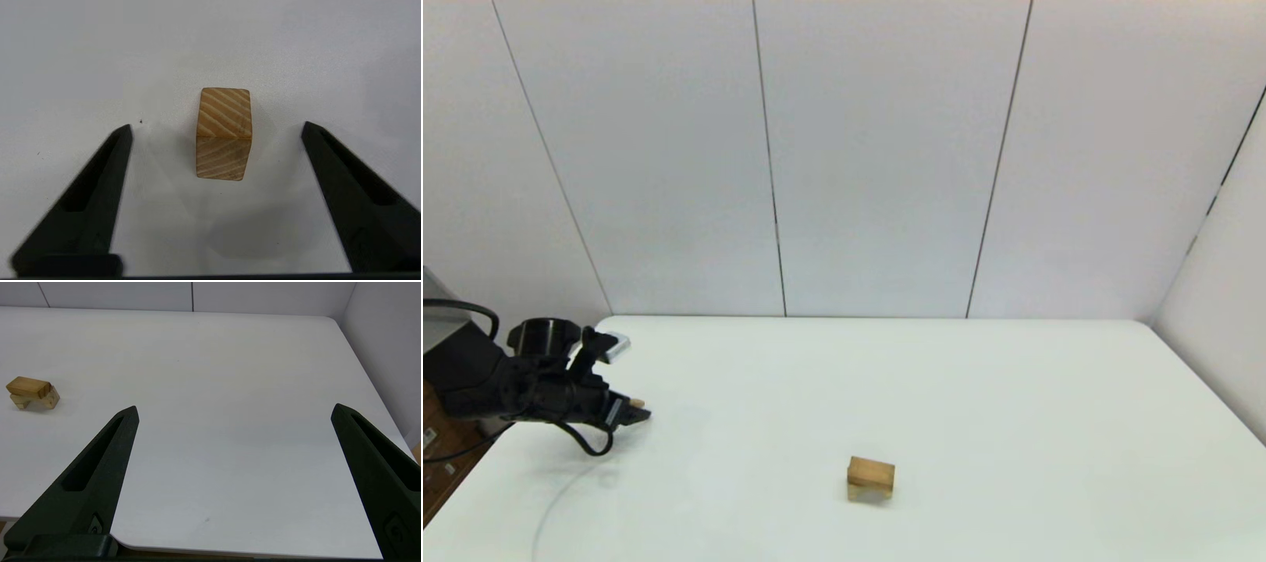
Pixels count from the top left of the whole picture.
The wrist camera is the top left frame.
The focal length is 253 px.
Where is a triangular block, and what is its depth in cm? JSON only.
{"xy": [225, 133], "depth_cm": 11.1}
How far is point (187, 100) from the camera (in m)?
0.134
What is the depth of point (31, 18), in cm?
13.7
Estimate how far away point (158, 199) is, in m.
0.139
